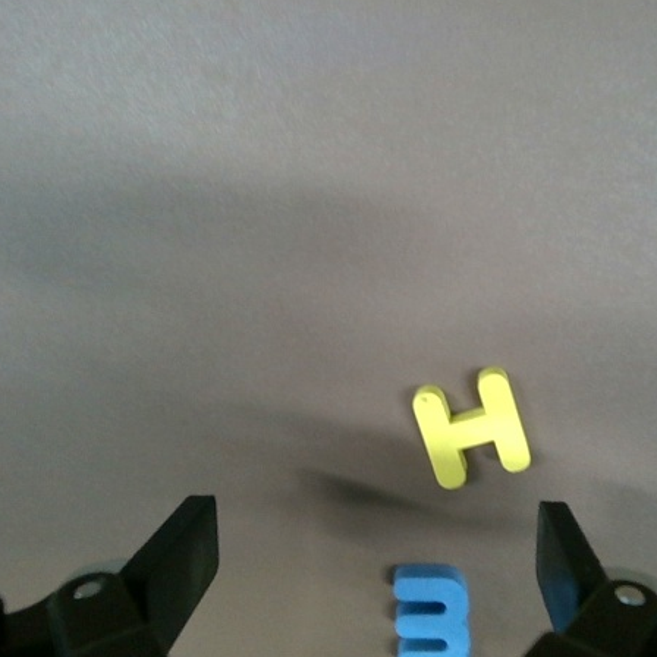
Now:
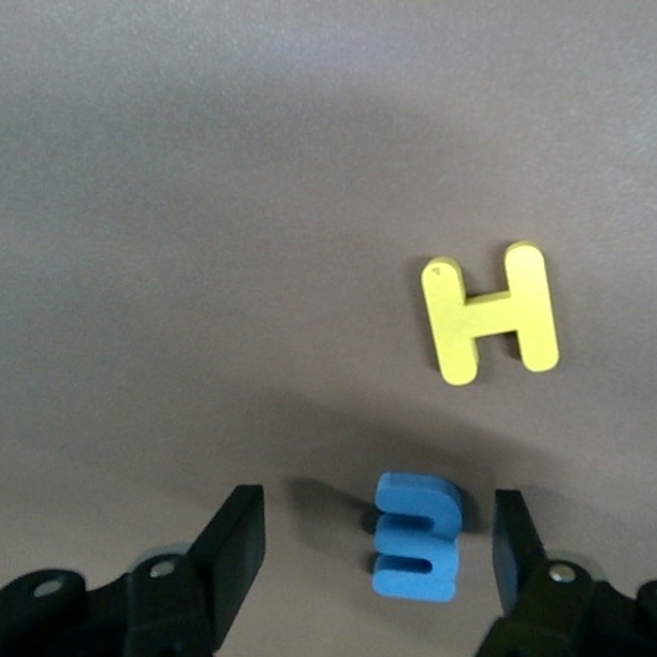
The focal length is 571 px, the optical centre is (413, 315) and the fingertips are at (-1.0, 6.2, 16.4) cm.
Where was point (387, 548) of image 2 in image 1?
[407, 632]
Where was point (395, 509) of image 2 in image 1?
[411, 597]
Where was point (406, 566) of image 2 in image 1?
[425, 647]
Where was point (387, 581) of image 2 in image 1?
out of view
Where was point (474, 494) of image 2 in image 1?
[477, 579]
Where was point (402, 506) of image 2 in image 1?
[417, 594]
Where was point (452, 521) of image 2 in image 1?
[461, 604]
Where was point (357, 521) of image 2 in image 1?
[378, 610]
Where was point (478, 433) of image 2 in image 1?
[473, 526]
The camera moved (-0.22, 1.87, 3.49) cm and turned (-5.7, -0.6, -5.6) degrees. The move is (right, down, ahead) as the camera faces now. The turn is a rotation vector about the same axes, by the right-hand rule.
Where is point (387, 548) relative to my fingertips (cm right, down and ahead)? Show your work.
Match in image 1: (407, 632)
Lens distortion: small, but the point shifts too little to triangulate reliably
Depth ≈ 15.4 cm
Right of the camera = (x − centre x) × depth ÷ focal length = (387 − 413) × 15.4 ÷ 571 = -0.7 cm
Down from the camera = (y − centre y) × depth ÷ focal length = (548 − 315) × 15.4 ÷ 571 = 6.3 cm
Offset = (right, down, depth) − fingertips = (-0.7, 6.3, 15.4) − (-1.0, 6.2, 16.4) = (0.3, 0.1, -1.0) cm
Would closing now pinch that exact spot? yes
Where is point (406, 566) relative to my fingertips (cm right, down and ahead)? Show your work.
Match in image 1: (425, 647)
Lens distortion: small
Without the rotation = (425, 647) rotated by (5.7, 0.6, 5.6) degrees = (402, 575)
Parallax in y = 575 − 566 = 9 px, too small to triangulate
Depth ≈ 15.8 cm
Right of the camera = (x − centre x) × depth ÷ focal length = (406 − 413) × 15.8 ÷ 571 = -0.2 cm
Down from the camera = (y − centre y) × depth ÷ focal length = (566 − 315) × 15.8 ÷ 571 = 6.9 cm
Offset = (right, down, depth) − fingertips = (-0.2, 6.9, 15.8) − (-1.0, 6.2, 16.4) = (0.8, 0.7, -0.6) cm
Would closing now pinch that exact spot? yes
